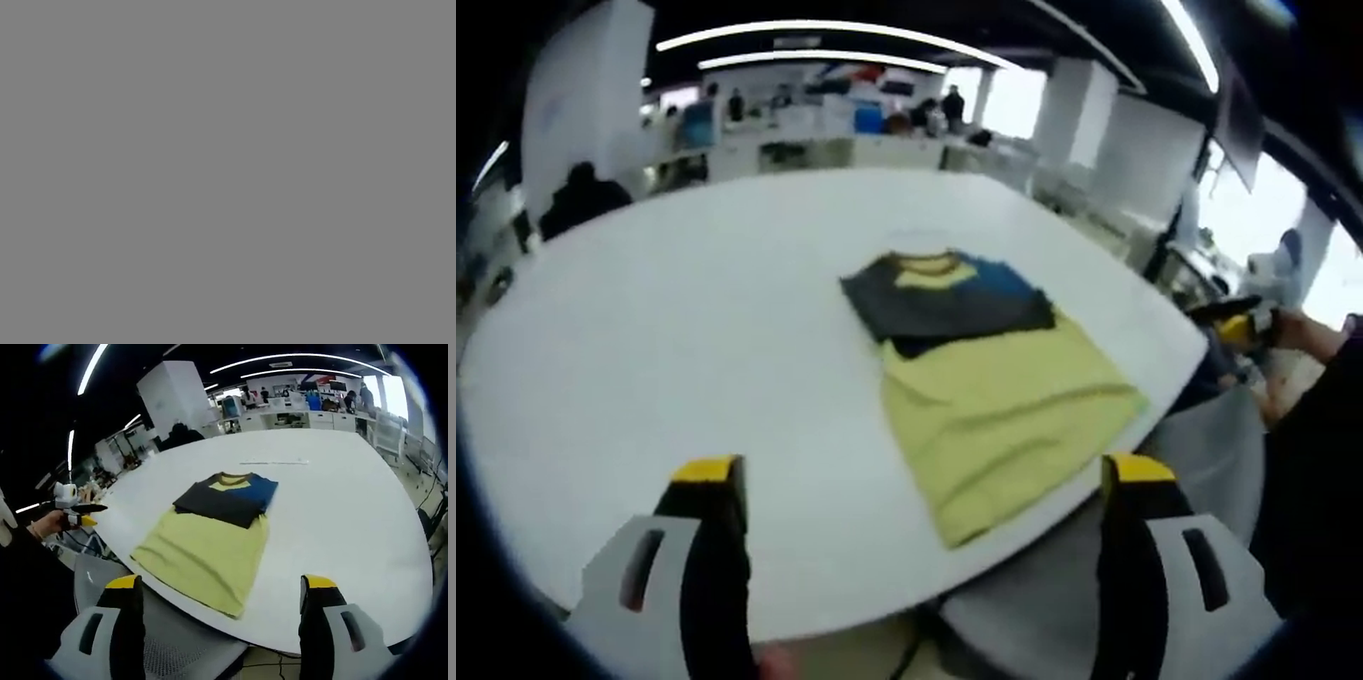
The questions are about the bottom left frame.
(1) distance camera the surface at [179, 487]
Report lengths in mm.
Solution: It's 639 millimetres away.
(2) Need depth of the surface at [114, 450] from the camera. Report lengths in mm.
Solution: Looks like 4561 millimetres.
(3) camera to the surface at [259, 582] distance pls
Report lengths in mm.
Solution: 240 millimetres, roughly.
